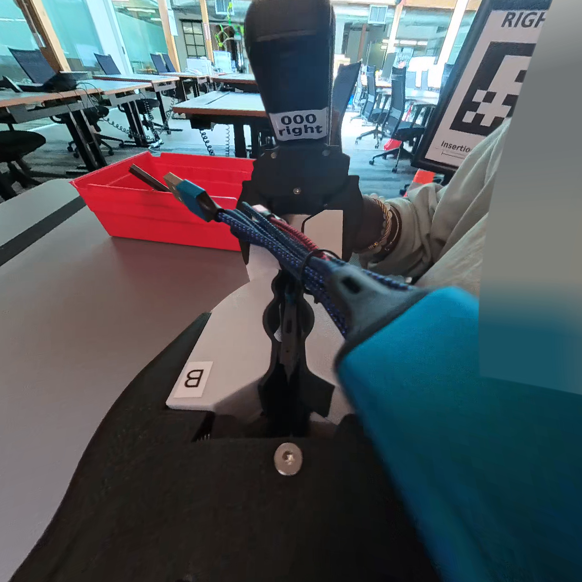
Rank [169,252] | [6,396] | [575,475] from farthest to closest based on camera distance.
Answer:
[169,252] → [6,396] → [575,475]

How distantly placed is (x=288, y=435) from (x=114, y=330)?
24.8cm

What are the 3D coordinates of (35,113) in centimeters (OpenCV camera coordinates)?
(-182.4, -126.8, 174.2)

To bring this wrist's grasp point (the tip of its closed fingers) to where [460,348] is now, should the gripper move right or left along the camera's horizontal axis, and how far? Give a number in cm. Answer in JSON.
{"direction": "right", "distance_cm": 3.0}

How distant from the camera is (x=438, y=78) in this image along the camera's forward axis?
3.551 meters

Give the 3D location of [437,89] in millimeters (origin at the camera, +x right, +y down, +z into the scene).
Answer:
(2139, -2938, 3556)

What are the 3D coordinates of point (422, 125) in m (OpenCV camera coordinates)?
(1.801, -2.267, 3.348)

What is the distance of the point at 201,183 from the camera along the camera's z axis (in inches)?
22.45

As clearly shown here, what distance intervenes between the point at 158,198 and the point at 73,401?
0.292 m

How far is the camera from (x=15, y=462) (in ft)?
0.656

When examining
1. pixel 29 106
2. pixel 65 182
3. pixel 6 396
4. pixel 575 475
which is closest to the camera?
pixel 575 475

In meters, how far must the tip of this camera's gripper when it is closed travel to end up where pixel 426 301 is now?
0.098

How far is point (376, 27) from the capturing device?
4785 mm

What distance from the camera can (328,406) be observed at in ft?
0.227

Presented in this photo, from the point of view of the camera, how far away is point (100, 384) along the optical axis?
0.823ft

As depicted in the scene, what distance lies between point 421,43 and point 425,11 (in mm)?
471

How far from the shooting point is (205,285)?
370 millimetres

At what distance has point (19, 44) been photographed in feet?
11.876

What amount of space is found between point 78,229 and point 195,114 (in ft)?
5.031

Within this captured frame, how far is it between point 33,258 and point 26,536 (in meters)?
0.410

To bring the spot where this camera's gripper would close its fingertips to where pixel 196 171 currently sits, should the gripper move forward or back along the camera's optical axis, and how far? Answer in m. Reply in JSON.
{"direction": "forward", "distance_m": 0.417}

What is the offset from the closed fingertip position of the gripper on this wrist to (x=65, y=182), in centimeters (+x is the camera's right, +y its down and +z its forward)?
(-61.7, -28.8, 52.4)

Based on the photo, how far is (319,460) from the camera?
0.161 ft

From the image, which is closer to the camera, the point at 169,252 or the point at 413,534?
the point at 413,534

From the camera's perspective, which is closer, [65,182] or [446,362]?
[446,362]

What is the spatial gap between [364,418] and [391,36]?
7.050m

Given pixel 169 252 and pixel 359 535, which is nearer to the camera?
pixel 359 535
